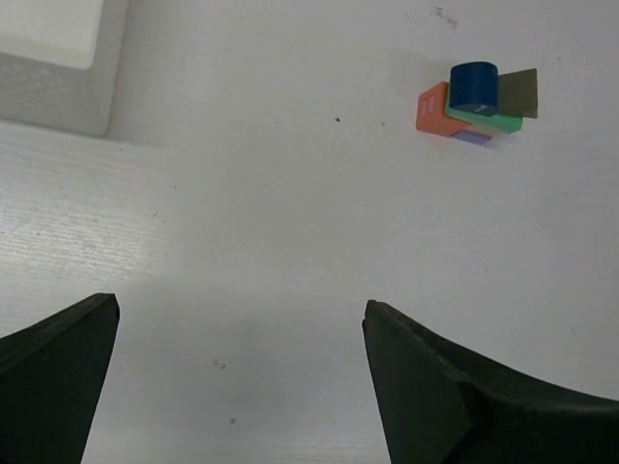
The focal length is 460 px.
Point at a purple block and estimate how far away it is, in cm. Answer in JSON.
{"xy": [473, 139], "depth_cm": 37.6}
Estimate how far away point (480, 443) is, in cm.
7.3
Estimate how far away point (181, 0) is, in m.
0.328
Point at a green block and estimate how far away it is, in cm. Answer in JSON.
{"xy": [485, 119], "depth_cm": 33.9}
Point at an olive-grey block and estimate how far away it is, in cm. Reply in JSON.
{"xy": [517, 94], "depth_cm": 32.8}
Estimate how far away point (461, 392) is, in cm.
7.9
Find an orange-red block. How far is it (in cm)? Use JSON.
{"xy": [432, 108], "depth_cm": 35.2}
